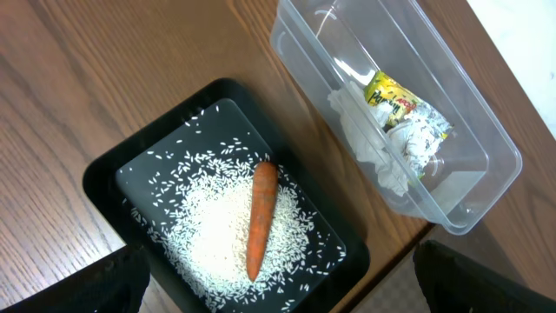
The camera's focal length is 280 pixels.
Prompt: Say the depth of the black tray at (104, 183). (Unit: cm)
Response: The depth is 29.0 centimeters.

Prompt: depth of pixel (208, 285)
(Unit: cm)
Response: The depth is 30.9 centimeters.

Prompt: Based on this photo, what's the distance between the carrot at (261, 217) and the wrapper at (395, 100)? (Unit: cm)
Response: approx 21.7 centimeters

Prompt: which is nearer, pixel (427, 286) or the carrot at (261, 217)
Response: Pixel (427, 286) is closer.

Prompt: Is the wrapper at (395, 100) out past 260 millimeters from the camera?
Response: yep

